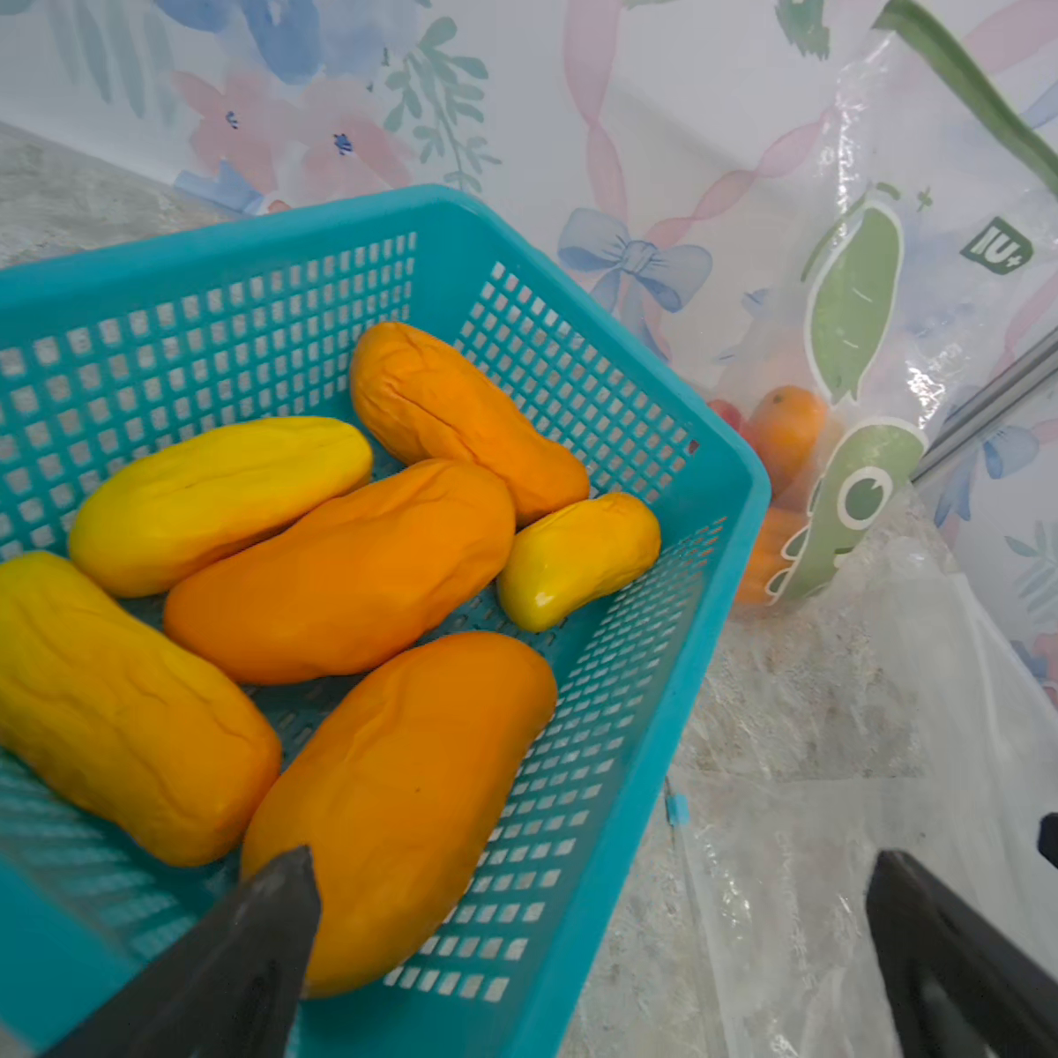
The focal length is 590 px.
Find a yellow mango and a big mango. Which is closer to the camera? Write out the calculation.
Yellow mango: pixel (205, 497), depth ≈ 23.6 cm
Big mango: pixel (123, 718), depth ≈ 18.9 cm
Depths: 18.9 < 23.6
Closer: big mango
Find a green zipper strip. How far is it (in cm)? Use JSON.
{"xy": [922, 38], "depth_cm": 27.4}
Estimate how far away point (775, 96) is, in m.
0.442
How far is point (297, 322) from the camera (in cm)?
29.1
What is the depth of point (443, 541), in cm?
26.4
